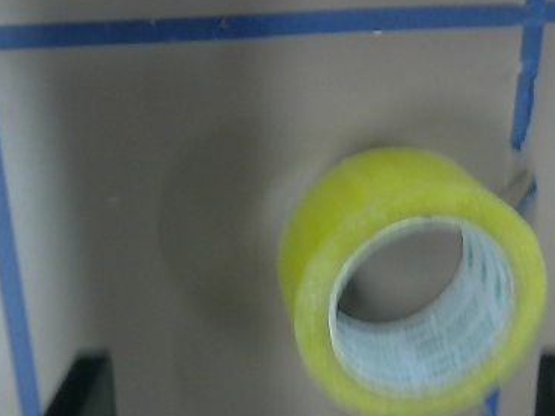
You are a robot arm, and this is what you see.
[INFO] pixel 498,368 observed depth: 32.1 cm.
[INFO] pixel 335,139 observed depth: 32.1 cm.
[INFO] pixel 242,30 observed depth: 29.5 cm.
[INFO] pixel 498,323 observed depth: 31.7 cm.
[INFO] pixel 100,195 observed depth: 31.3 cm.
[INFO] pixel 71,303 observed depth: 33.1 cm.
